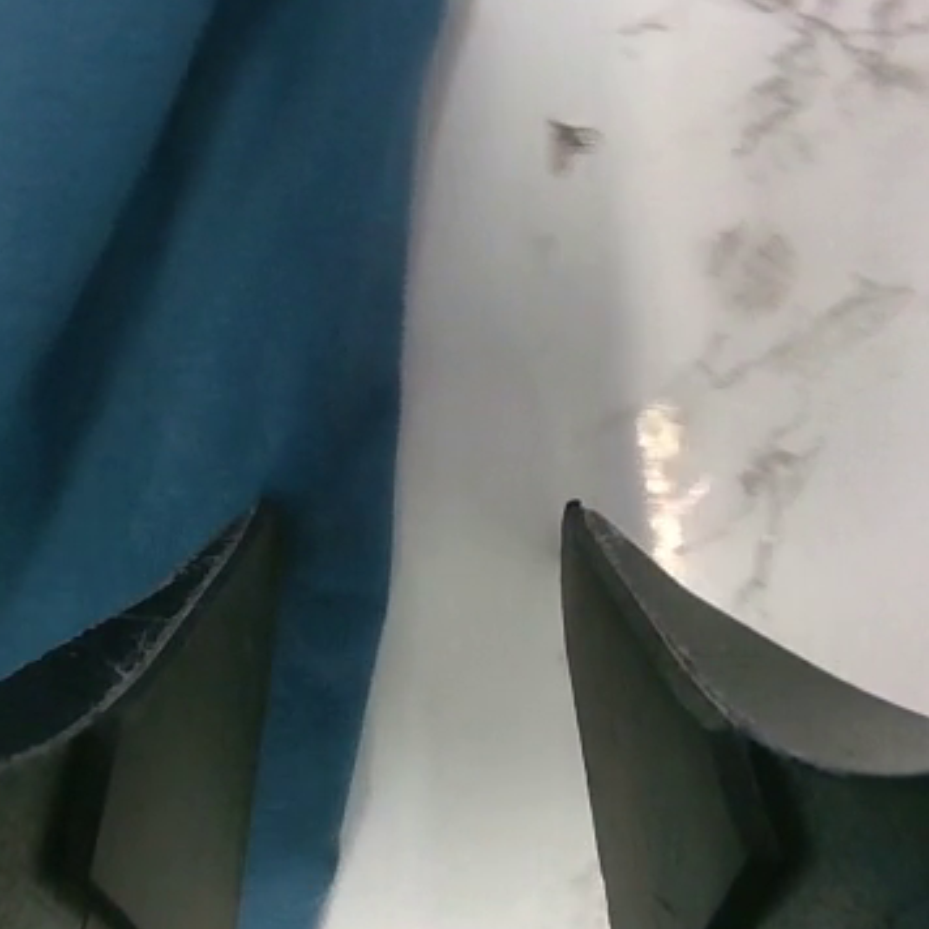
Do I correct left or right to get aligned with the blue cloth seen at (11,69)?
left
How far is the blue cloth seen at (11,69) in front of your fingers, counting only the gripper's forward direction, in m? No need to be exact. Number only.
0.04
